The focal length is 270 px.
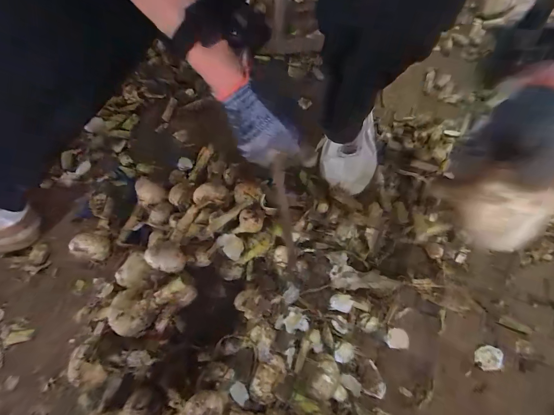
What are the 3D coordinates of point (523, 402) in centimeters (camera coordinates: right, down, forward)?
(34.4, 27.3, 37.8)

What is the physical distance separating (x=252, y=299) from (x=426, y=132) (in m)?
0.434

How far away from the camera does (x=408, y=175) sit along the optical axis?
476 millimetres

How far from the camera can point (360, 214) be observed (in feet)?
1.442

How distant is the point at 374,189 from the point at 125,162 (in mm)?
469

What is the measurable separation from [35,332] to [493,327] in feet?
2.345

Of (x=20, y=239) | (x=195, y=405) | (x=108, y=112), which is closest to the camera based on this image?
(x=195, y=405)

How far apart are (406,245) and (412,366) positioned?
180 millimetres

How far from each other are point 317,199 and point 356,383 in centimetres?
27.5

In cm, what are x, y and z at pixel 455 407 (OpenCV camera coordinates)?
(25.1, 28.3, 38.1)

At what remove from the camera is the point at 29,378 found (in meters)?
0.404

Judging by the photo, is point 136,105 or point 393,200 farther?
point 136,105

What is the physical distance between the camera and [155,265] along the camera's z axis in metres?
0.374

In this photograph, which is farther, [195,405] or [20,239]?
[20,239]

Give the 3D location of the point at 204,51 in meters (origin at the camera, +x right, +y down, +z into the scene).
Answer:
(-0.070, -0.152, 0.262)

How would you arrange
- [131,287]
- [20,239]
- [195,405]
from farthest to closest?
[20,239], [131,287], [195,405]

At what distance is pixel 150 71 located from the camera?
0.566 metres

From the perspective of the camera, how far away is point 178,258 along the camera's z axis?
1.278 ft

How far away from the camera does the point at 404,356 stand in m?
0.407

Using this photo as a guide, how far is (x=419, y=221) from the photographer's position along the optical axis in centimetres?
44.8

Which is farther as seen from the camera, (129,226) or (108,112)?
(108,112)

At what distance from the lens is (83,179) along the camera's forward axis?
52.4 centimetres

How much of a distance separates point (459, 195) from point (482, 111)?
1.283ft
